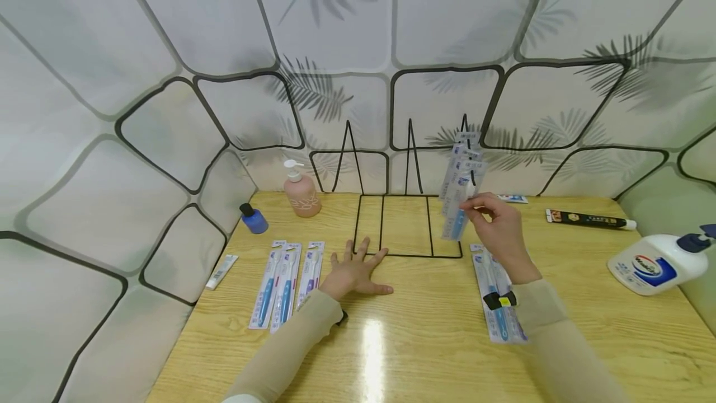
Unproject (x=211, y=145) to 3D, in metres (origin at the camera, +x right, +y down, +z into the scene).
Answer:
(-0.324, -0.137, 0.596)

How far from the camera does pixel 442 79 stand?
47.3cm

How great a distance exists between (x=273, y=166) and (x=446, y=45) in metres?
0.51

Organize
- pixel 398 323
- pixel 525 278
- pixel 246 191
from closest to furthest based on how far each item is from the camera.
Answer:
1. pixel 525 278
2. pixel 398 323
3. pixel 246 191

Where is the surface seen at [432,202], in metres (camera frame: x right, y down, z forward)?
(0.205, 0.003, 0.726)

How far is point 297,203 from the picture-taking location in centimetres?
67.8

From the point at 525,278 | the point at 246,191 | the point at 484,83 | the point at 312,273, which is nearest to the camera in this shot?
the point at 525,278

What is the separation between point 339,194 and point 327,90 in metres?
0.34

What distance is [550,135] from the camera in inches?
21.44

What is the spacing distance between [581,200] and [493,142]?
31.6 centimetres

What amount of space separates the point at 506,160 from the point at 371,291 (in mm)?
437

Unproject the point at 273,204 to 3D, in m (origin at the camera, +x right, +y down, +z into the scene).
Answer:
(-0.237, 0.011, 0.758)

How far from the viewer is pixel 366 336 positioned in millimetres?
514

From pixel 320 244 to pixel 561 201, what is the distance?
24.46 inches

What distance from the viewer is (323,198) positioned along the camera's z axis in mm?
773

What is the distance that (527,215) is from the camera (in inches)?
26.52

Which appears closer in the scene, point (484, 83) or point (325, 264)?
point (484, 83)

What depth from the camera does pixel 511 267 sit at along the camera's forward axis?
414 mm

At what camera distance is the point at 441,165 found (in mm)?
643

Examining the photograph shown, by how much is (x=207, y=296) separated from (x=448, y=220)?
54.5 cm

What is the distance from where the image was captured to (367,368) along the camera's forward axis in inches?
19.04

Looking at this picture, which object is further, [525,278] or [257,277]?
[257,277]

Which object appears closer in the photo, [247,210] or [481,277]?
[481,277]
